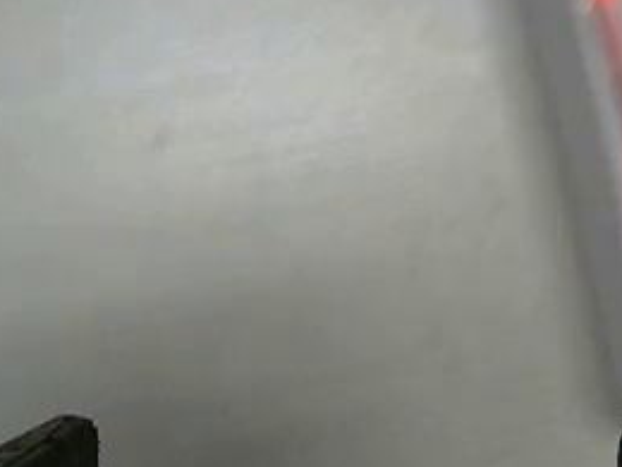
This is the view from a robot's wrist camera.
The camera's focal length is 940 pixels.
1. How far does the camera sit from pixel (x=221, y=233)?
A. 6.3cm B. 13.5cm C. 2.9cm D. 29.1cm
D
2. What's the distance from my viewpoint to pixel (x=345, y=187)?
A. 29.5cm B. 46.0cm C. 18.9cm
A
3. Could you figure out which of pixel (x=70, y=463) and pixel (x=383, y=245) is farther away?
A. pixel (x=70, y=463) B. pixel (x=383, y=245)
B
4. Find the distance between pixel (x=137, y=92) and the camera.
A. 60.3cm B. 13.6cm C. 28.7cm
C
